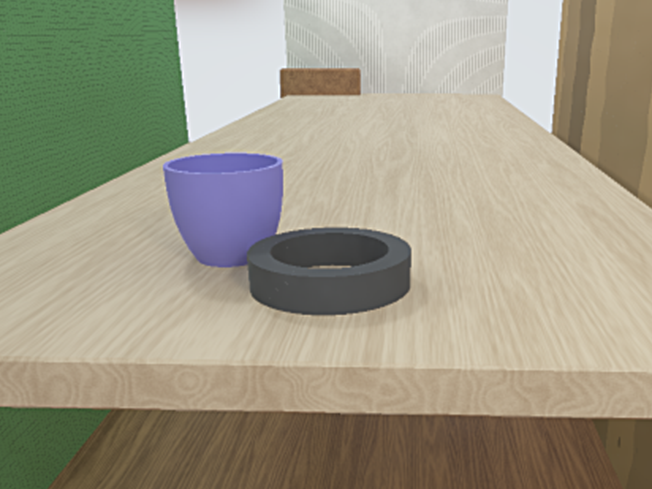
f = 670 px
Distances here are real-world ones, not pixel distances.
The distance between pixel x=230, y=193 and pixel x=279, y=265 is 7 cm.
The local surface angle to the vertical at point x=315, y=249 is 0 degrees.
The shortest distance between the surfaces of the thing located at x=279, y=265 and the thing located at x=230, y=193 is 1 cm.
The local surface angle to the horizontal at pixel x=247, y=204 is 85 degrees.
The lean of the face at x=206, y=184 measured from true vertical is 1 degree.
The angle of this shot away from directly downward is 73 degrees.
